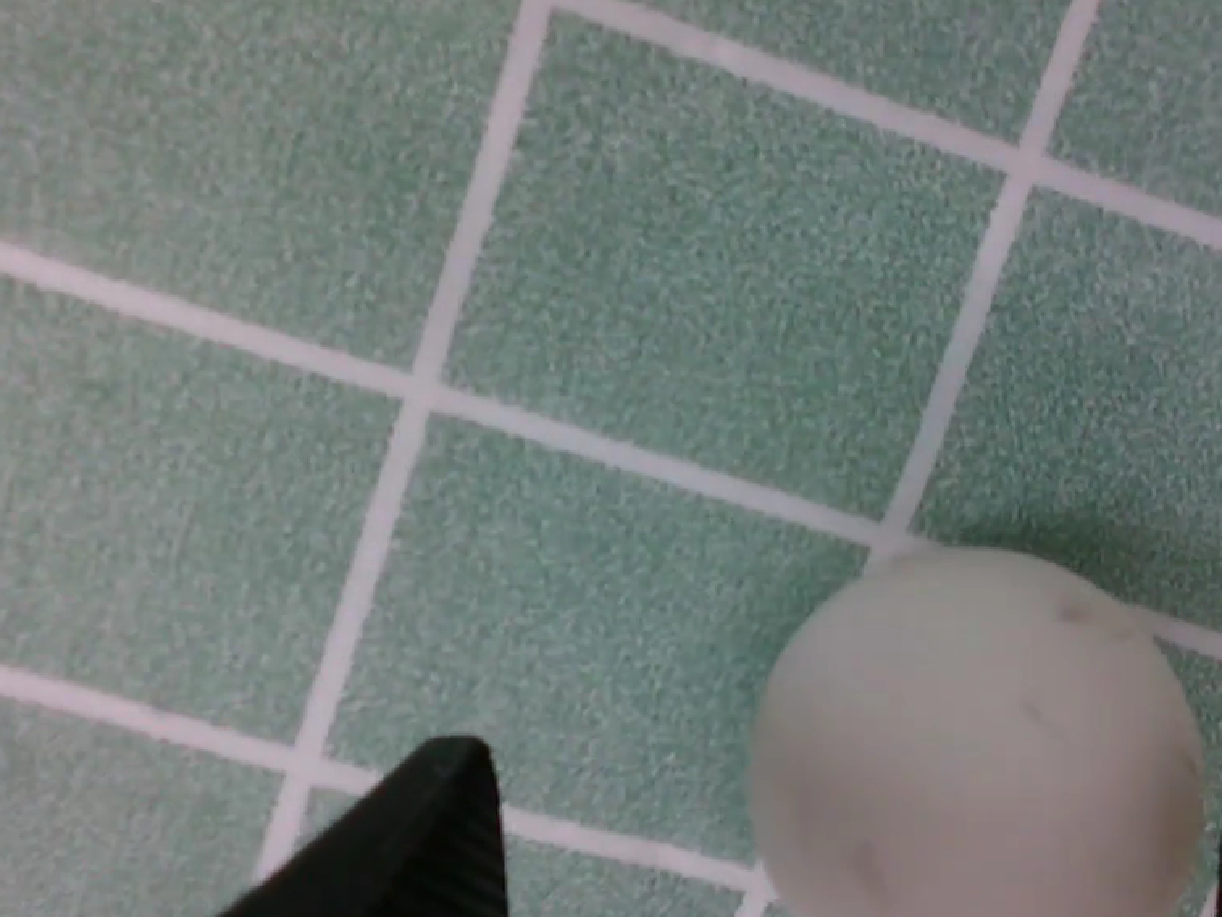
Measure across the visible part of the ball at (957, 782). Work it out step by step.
Actual span: about 3.9 cm
Opposite edges: (749, 782), (1201, 782)
Span in the image = 1201 - 749 = 452 px
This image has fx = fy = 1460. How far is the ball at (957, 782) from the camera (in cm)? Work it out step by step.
Distance = focal length * actual span / span in the image = 1460 * 3.9 / 452 = 12.6 cm
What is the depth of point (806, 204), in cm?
14.2
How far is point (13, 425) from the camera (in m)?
0.139
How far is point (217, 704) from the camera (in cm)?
14.6
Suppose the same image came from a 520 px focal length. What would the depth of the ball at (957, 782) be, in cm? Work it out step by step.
Distance = focal length * actual span / span in the image = 520 * 3.9 / 452 = 4.5 cm
